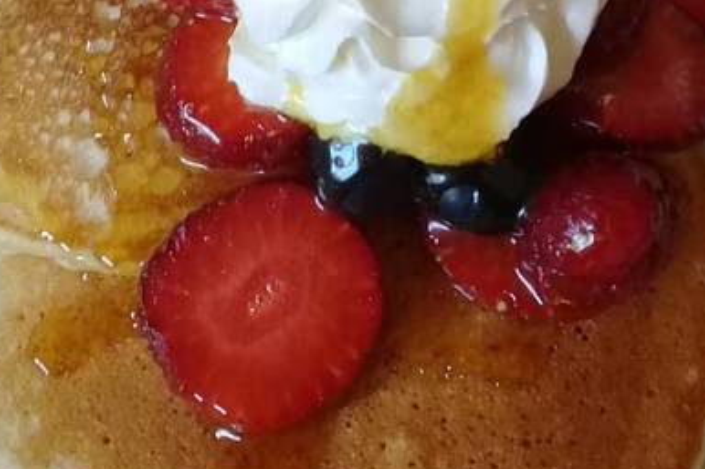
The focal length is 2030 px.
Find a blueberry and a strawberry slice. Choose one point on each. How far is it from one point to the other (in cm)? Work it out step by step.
Blueberry: pixel (477, 196), depth ≈ 26.4 cm
Strawberry slice: pixel (262, 307), depth ≈ 26.3 cm
Gap across the image ≈ 3.1 cm
Depth gap = 26.4 - 26.3 = 0.1 cm
Straight-line distance = sqrt(gap across the image^2 + depth gap^2) = sqrt(3.1^2 + 0.1^2) = 3.1 cm
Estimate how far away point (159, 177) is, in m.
0.283
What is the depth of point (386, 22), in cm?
24.8
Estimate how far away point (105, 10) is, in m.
0.296
